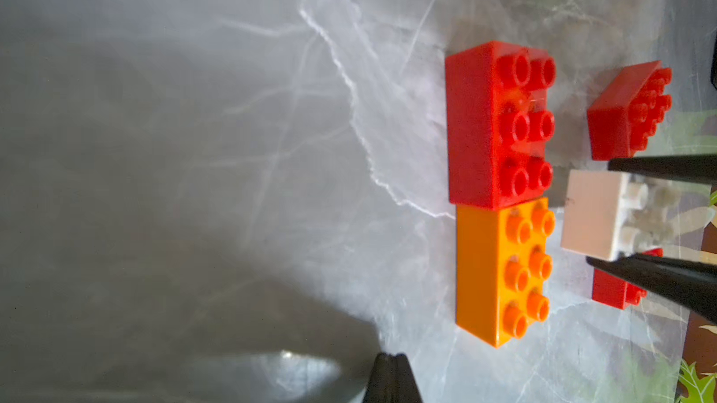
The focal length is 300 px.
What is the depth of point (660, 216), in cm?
12.3
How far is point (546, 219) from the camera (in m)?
0.113
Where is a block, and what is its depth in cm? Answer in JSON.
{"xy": [502, 76], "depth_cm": 9.0}
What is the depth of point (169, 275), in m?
0.062
